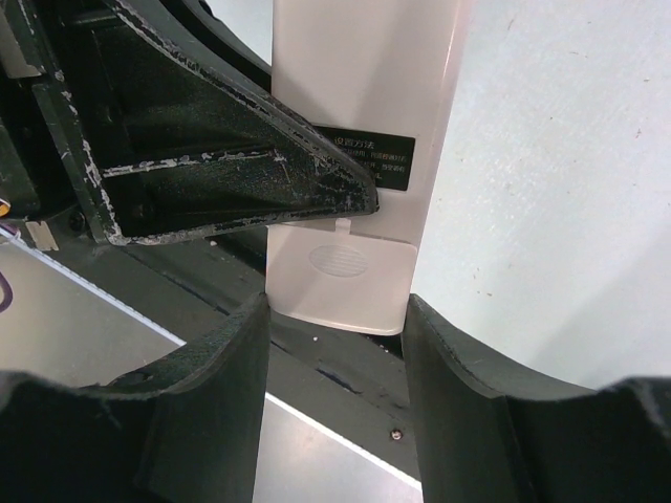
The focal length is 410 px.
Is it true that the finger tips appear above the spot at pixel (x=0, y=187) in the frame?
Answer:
no
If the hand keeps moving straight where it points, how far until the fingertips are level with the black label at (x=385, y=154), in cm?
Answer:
2.0 centimetres
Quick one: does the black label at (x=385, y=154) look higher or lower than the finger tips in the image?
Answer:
higher
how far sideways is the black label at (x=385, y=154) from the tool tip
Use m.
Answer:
right: 0.015 metres
